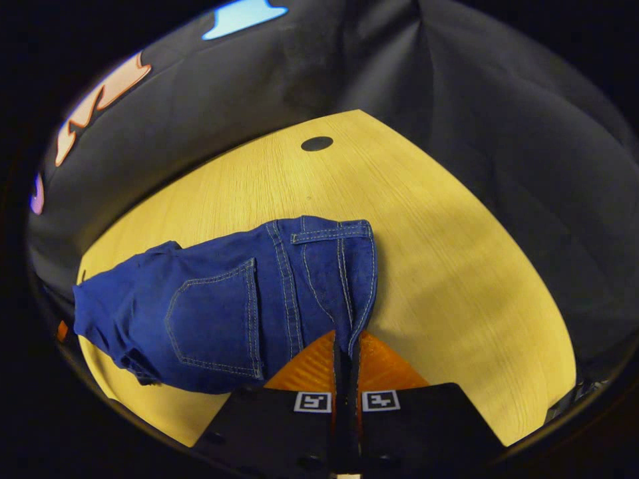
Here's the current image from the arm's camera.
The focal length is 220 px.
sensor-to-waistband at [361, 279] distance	172 mm
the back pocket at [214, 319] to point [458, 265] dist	250 mm
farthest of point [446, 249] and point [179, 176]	point [179, 176]
